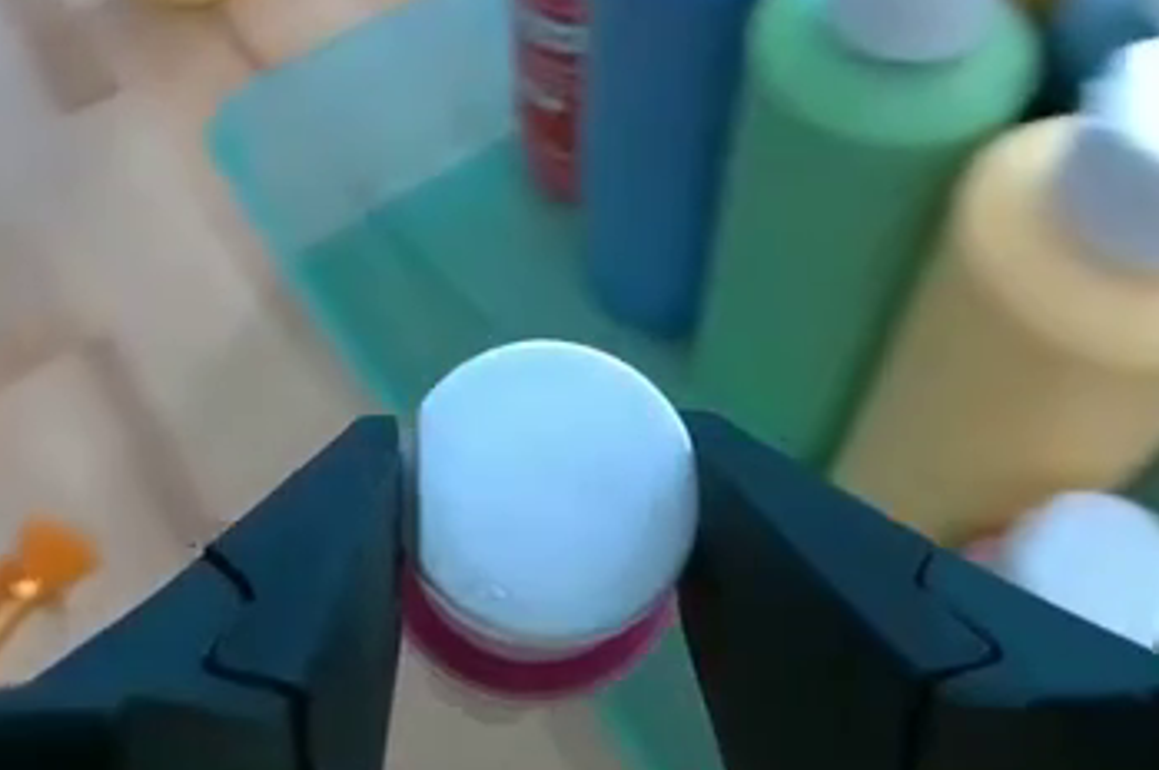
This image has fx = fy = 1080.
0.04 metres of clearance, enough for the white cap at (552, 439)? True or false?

True

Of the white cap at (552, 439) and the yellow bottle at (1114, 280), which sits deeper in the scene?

I think the yellow bottle.

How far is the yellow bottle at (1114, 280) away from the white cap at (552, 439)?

About 110 millimetres.

